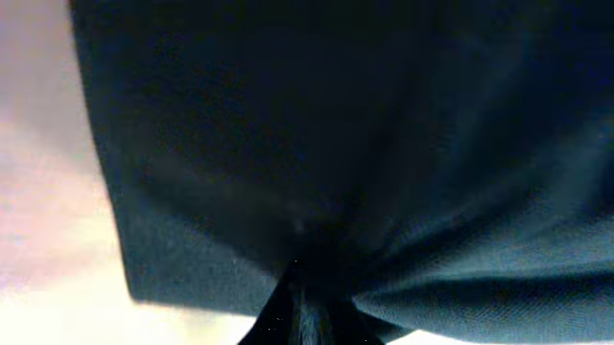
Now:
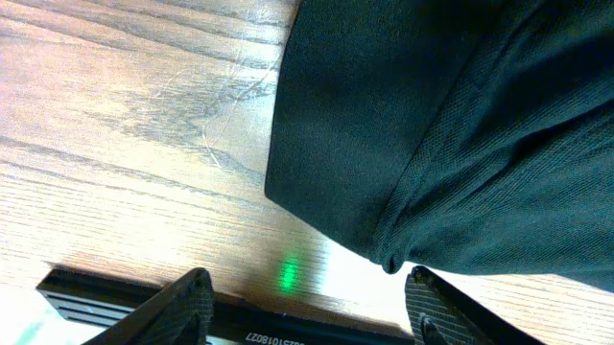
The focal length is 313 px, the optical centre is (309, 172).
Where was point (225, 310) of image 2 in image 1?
out of view
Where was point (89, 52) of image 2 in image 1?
out of view
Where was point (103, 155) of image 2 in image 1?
out of view
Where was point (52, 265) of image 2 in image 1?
out of view
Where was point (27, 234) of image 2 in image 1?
out of view
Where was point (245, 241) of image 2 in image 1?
out of view
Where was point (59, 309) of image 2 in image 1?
out of view
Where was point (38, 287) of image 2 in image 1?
out of view
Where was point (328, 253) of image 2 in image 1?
out of view
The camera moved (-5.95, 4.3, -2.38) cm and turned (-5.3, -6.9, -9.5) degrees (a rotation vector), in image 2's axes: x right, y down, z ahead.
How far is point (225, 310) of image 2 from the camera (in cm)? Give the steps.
In image 1: out of view, so can't triangulate
Estimated depth ≈ 25.1 cm
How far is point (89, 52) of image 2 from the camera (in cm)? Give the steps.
In image 1: out of view, so can't triangulate
Estimated depth ≈ 13.2 cm
